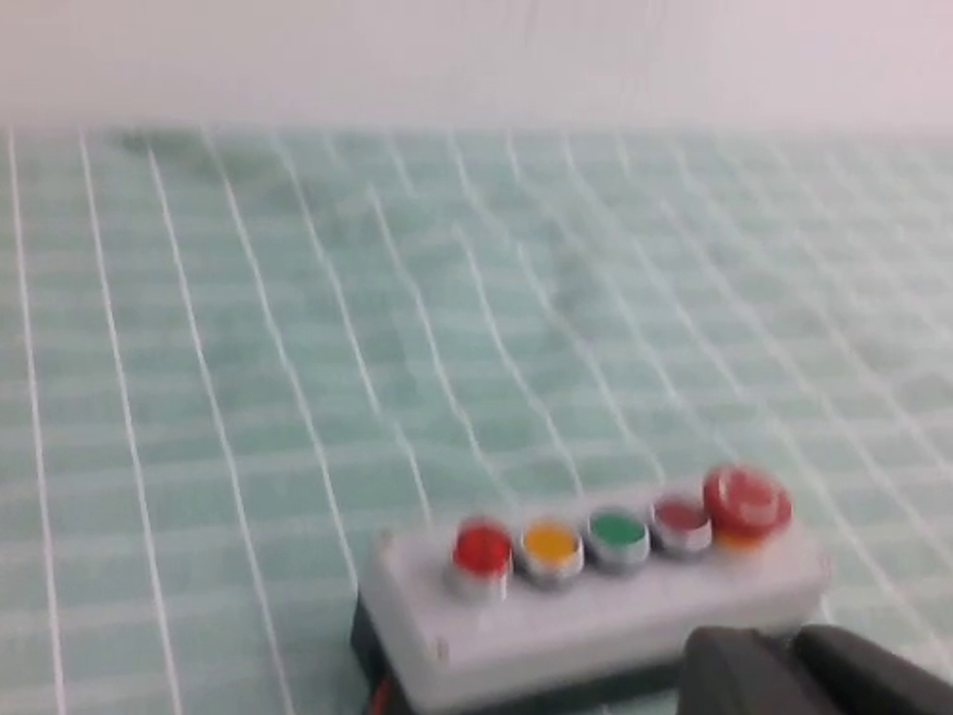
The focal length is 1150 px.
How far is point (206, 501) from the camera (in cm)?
58.2
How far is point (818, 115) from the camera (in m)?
0.950
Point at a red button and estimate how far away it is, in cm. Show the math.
Position in the image: (748, 504)
Edge pixels: (704, 502), (790, 502)
Size in the image = 790 − 704 = 86 px
Physical size ≈ 3.8 cm
Distance = focal length × physical size / size in the image = 1150 × 3.8 / 86 = 50.8 cm
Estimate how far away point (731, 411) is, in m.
0.684
